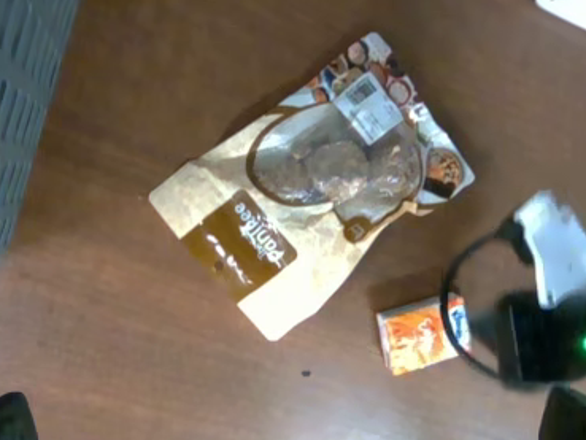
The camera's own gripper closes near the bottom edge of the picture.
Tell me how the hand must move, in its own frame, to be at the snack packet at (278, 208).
left 0.5 in, down 3.5 in and forward 12.0 in
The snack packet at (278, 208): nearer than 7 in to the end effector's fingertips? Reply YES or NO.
NO
